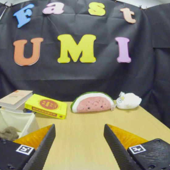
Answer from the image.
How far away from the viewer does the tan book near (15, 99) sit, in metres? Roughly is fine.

0.55 metres

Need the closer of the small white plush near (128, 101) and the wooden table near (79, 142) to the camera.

The wooden table

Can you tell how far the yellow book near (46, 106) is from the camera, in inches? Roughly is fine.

23 inches

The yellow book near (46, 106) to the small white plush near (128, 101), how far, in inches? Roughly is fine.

22 inches

